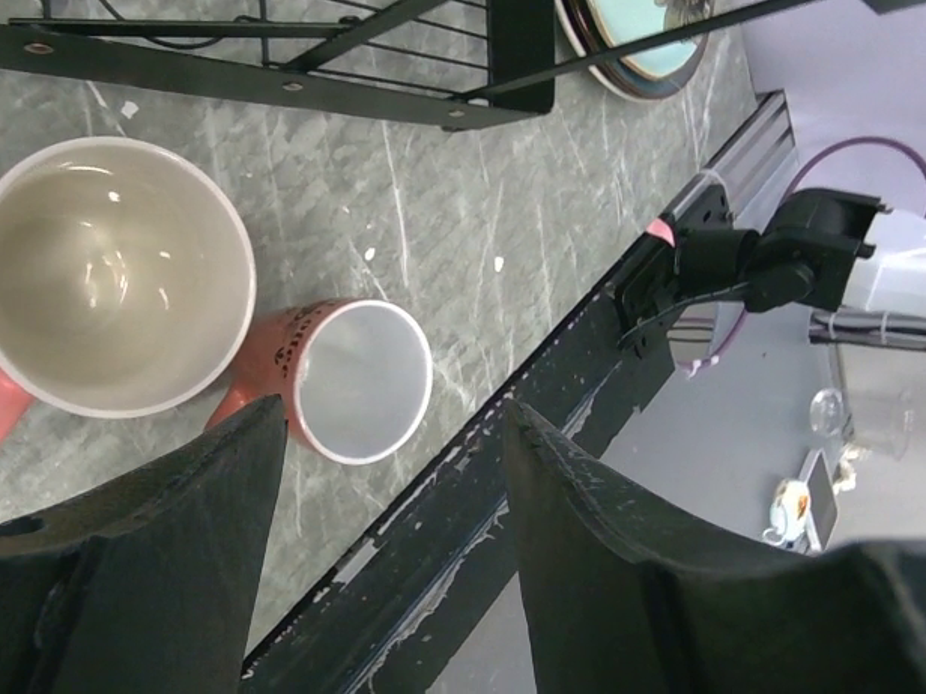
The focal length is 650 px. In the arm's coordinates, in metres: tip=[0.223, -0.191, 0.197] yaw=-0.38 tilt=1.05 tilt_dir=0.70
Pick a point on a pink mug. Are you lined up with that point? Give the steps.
Pink mug: at (104, 274)
Where the gripper would land if lowered vertically: (140, 367)
Gap right in the image ~ -0.017 m
Gap up in the image ~ 0.040 m
Image right, in the arm's axes = (cos(yaw), sin(yaw)) = (cos(-0.38), sin(-0.38)) = (0.929, -0.371)
Image up, in the arm's axes = (-sin(yaw), cos(yaw)) = (0.371, 0.929)
Move = gap right * image right + gap up * image up = -0.017 * (0.929, -0.371) + 0.040 * (0.371, 0.929) = (-0.001, 0.043) m
Target = tip + move = (0.223, -0.191) + (-0.001, 0.043) = (0.222, -0.148) m
Length of the move = sqrt((-0.001)**2 + 0.043**2) = 0.043 m
Lined up (within 0.02 m)? 0.043 >= 0.02, so no
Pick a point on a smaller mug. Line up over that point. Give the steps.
Smaller mug: at (334, 355)
Where the gripper would land if lowered vertically: (140, 367)
Gap right in the image ~ 0.089 m
Gap up in the image ~ 0.006 m
Image right, in the arm's axes = (cos(yaw), sin(yaw)) = (cos(-0.38), sin(-0.38)) = (0.929, -0.371)
Image up, in the arm's axes = (-sin(yaw), cos(yaw)) = (0.371, 0.929)
Move = gap right * image right + gap up * image up = 0.089 * (0.929, -0.371) + 0.006 * (0.371, 0.929) = (0.085, -0.027) m
Target = tip + move = (0.223, -0.191) + (0.085, -0.027) = (0.308, -0.218) m
Length of the move = sqrt(0.085**2 + (-0.027)**2) = 0.089 m
Lined up already (within 0.02 m)? 0.089 >= 0.02, so no
